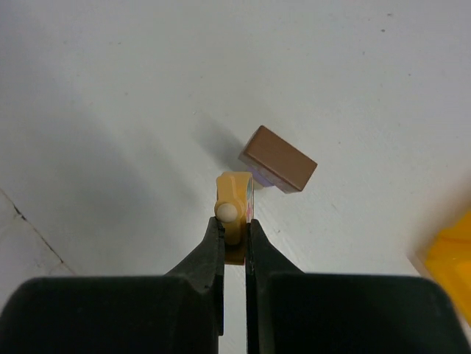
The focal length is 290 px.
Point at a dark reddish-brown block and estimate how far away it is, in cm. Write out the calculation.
Pixel: (272, 156)
Opposite edges: (247, 144), (305, 184)
Apparent size = √((305 − 247)² + (184 − 144)²) = 70 px
Physical size ≈ 5.9 cm
Distance = focal length × physical size / apparent size = 290 × 5.9 / 70 = 24.4 cm
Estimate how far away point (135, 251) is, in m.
0.31
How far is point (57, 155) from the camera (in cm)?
30.6
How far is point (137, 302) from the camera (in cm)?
3.2
